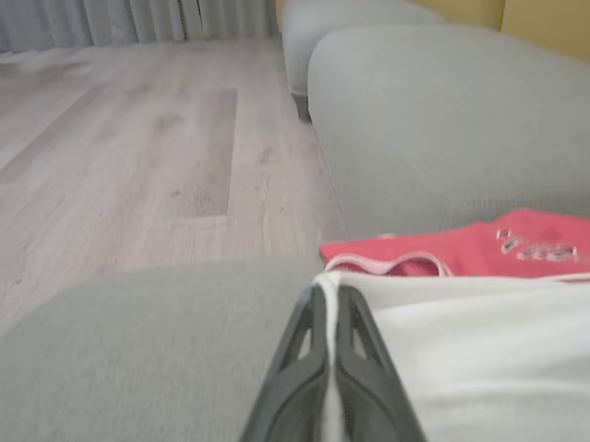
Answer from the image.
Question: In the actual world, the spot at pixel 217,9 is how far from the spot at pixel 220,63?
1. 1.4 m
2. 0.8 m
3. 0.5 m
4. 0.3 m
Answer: 2

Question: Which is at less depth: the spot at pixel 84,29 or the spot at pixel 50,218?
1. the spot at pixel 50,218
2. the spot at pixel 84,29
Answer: 1

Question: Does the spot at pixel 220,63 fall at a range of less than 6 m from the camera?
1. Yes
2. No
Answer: 1

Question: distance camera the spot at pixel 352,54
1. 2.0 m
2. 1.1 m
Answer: 2

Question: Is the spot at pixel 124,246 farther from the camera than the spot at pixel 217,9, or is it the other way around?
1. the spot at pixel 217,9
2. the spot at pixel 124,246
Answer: 1

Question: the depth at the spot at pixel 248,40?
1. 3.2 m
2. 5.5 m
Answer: 1

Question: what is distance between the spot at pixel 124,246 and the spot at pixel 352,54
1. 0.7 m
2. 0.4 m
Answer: 1

